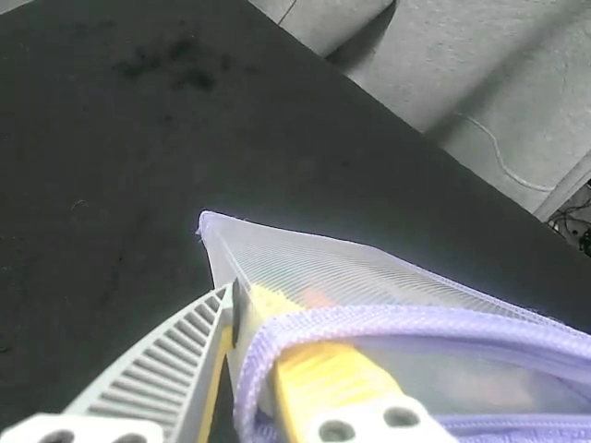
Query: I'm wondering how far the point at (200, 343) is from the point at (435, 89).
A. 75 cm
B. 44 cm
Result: B.
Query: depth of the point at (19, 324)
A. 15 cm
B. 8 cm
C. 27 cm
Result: C.
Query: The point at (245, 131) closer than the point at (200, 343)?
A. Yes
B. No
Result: B.
